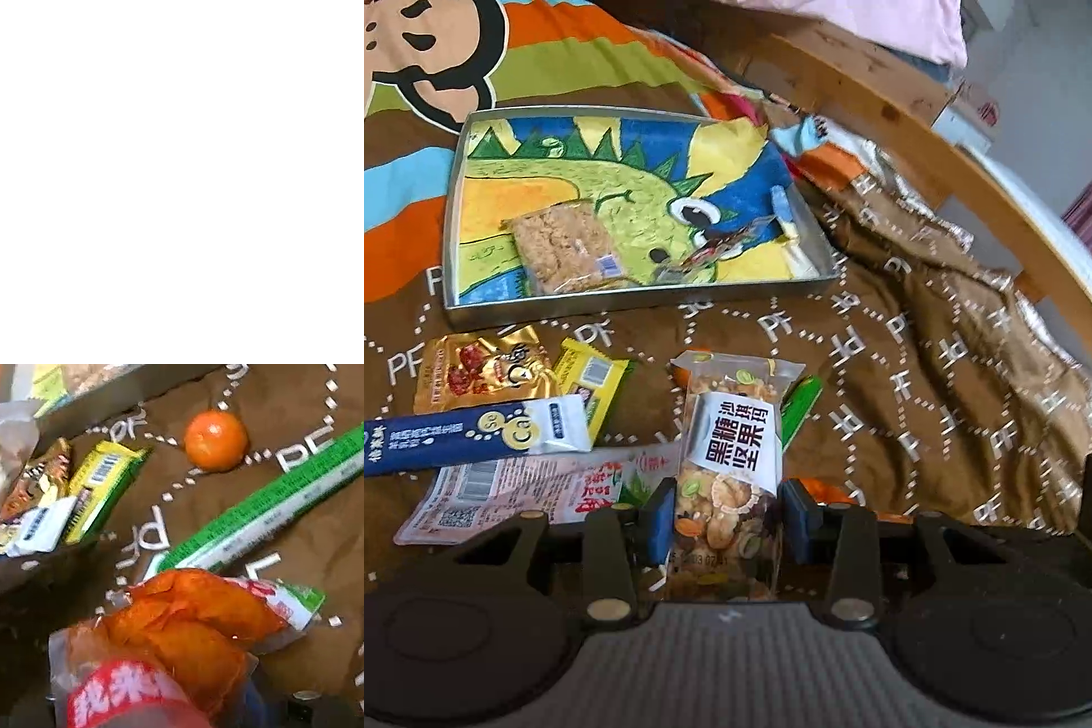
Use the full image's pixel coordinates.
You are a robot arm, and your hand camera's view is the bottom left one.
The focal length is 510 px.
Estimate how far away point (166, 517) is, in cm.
27.1
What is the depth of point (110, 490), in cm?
29.9
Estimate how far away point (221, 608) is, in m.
0.15
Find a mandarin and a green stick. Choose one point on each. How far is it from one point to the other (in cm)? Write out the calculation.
Mandarin: pixel (215, 439), depth ≈ 26.3 cm
Green stick: pixel (286, 495), depth ≈ 20.8 cm
Difference across the image ≈ 4.4 cm
Depth difference = 26.3 - 20.8 = 5.5 cm
Total distance = √(difference across the image² + depth difference²) = √(4.4² + 5.5²) = 7.0 cm
